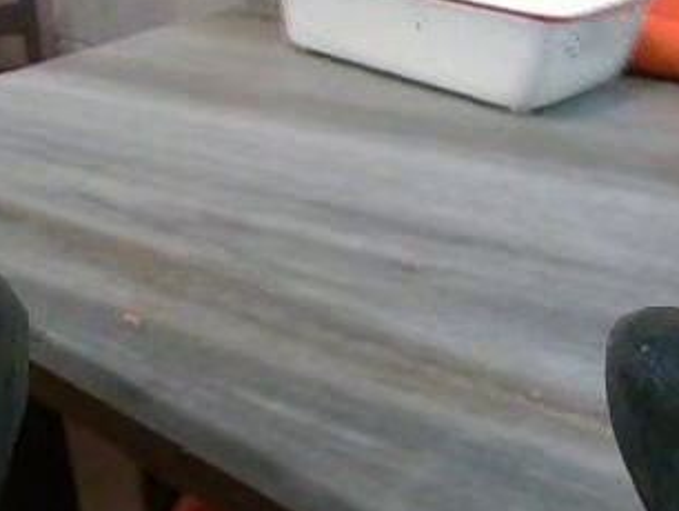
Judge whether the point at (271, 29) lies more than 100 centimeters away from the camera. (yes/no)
no
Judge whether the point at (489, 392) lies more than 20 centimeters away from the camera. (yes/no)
yes
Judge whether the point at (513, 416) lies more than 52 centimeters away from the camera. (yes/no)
no
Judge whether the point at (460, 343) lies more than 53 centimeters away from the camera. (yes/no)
no
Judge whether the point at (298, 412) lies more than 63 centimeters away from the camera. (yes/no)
no
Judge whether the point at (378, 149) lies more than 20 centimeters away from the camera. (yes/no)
yes
